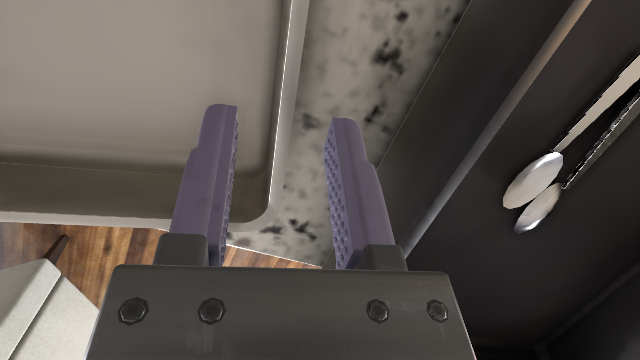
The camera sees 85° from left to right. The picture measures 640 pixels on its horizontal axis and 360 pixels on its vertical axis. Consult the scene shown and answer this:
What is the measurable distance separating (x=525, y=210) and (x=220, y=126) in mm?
224

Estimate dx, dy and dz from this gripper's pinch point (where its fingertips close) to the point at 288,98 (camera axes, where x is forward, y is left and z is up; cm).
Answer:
(0.7, -0.1, 1.3)

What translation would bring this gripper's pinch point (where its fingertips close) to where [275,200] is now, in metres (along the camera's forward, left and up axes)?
(0.034, 0.007, -0.028)

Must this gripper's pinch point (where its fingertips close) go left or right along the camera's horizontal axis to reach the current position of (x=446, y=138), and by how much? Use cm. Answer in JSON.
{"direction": "right", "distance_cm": 7.0}

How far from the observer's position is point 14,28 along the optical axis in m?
0.152

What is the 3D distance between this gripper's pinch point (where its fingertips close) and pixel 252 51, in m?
0.063

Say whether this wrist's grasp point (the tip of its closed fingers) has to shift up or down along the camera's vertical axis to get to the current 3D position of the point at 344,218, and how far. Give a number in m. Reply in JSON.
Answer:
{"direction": "down", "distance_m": 0.030}

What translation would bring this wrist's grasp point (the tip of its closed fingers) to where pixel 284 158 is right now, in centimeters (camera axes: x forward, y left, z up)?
(2.2, 0.2, -1.0)

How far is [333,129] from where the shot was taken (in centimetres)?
12.2

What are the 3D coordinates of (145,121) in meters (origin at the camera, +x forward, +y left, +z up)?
(0.183, 0.092, 0.031)

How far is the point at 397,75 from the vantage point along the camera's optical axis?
0.187 m

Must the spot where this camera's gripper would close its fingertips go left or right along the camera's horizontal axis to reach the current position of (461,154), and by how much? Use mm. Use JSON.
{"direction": "right", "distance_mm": 70}

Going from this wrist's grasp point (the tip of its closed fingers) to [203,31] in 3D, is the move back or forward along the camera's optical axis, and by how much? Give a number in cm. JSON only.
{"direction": "forward", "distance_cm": 3.4}

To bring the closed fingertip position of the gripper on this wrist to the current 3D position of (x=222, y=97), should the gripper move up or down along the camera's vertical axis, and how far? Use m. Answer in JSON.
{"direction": "up", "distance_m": 0.024}

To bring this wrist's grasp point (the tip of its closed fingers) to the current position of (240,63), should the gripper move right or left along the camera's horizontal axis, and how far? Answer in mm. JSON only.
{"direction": "left", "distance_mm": 26}

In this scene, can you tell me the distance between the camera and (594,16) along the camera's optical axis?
0.591ft

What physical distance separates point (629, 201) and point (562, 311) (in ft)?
0.446

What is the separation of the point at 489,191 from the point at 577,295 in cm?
18.3

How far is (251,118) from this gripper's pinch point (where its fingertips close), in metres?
0.067

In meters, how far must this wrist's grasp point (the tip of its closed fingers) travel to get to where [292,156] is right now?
0.080
